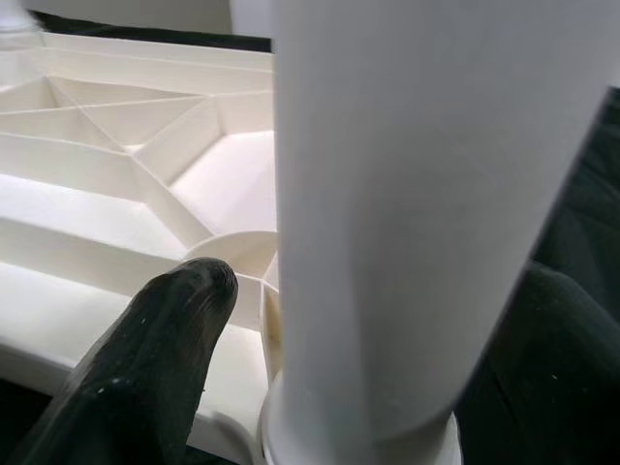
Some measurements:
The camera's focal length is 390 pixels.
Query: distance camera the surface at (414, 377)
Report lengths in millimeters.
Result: 62 mm.
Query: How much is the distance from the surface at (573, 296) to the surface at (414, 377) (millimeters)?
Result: 36 mm.
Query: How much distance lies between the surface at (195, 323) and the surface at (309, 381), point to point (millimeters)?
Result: 23 mm.
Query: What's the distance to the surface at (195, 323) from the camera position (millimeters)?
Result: 72 mm.
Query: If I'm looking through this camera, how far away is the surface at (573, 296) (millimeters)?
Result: 73 mm.
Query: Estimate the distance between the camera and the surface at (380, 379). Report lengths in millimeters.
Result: 62 mm.
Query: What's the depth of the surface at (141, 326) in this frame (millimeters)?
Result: 64 mm.
